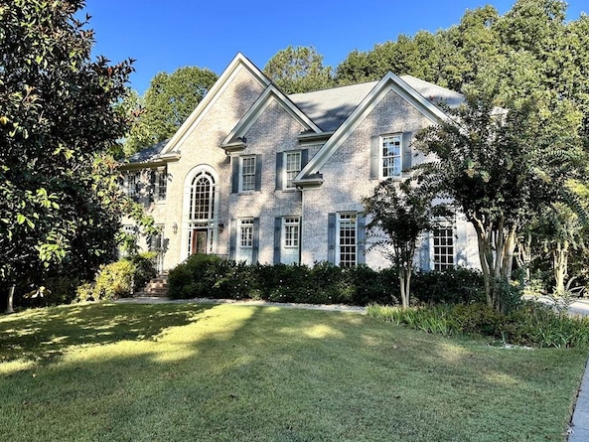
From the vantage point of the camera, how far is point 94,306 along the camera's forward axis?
1318cm

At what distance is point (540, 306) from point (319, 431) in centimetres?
842

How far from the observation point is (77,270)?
617 cm

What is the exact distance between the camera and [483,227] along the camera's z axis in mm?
9197

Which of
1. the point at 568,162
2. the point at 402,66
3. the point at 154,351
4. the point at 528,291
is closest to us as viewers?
the point at 154,351

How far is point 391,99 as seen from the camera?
15.1 metres

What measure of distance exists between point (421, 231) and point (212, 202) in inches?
465

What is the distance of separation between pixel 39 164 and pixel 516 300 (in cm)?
889

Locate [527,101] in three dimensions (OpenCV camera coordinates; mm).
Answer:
(4746, -2424, 8445)

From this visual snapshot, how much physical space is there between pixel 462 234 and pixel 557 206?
4400mm

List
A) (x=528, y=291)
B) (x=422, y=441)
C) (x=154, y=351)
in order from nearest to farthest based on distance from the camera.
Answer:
(x=422, y=441), (x=154, y=351), (x=528, y=291)

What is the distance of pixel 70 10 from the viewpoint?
5554 millimetres

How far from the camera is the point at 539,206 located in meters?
8.38

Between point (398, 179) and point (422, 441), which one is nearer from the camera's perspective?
point (422, 441)

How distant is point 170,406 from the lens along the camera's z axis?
4.00 m

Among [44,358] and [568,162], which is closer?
[44,358]

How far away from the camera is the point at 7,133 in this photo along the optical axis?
4.46 metres

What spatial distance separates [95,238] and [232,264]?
9.91 m

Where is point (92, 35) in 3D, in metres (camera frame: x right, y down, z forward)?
(-2.80, -2.58, 5.68)

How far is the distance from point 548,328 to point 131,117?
8.24 metres

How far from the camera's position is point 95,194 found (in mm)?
5557

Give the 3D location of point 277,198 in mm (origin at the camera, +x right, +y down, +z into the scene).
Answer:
(-724, -972, 17516)

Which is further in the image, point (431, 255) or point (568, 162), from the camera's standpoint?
point (431, 255)
